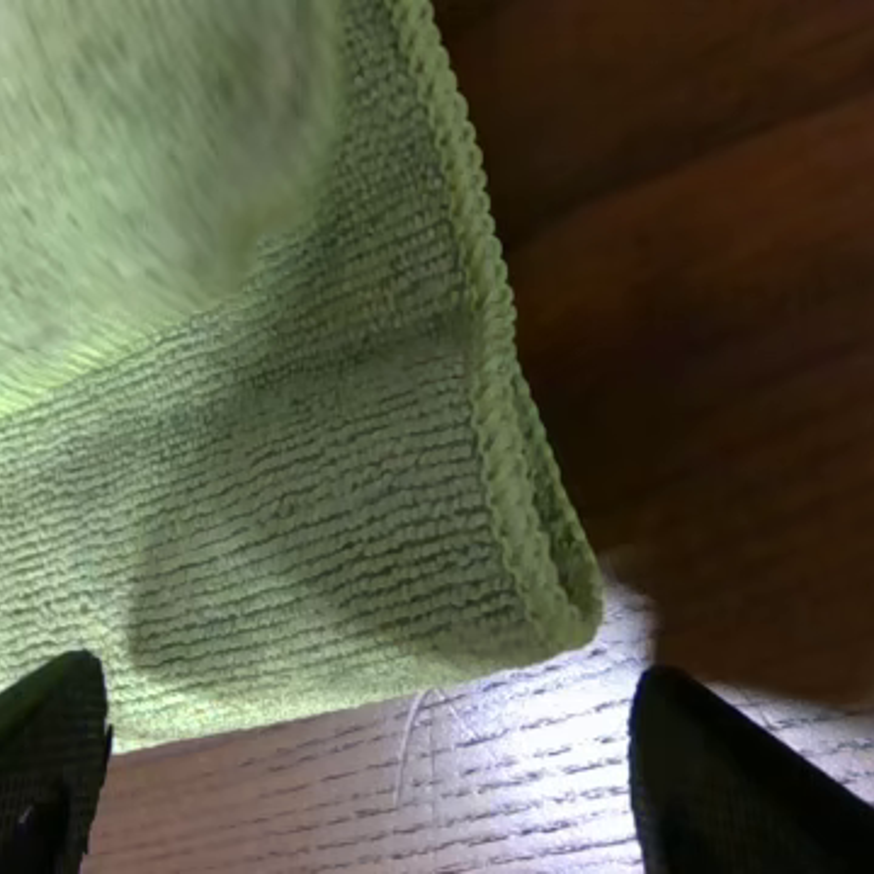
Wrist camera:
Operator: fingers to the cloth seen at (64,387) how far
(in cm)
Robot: 6.7
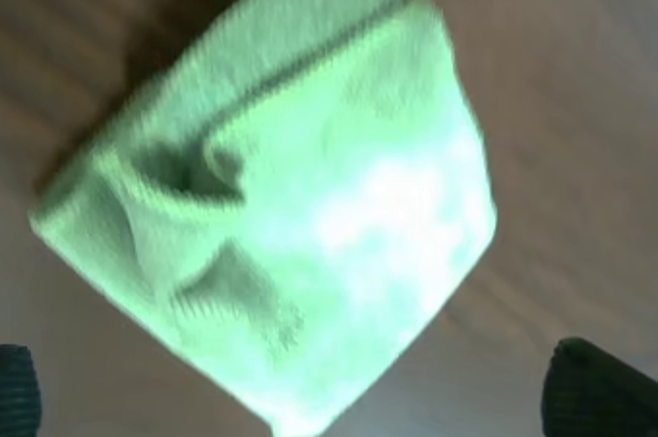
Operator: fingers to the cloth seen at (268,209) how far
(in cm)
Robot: 9.7
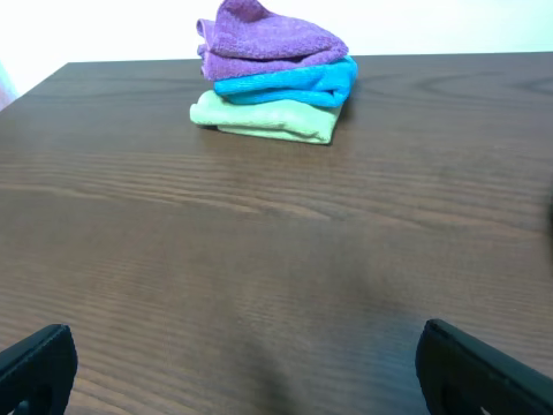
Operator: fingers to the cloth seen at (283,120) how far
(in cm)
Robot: 31.8
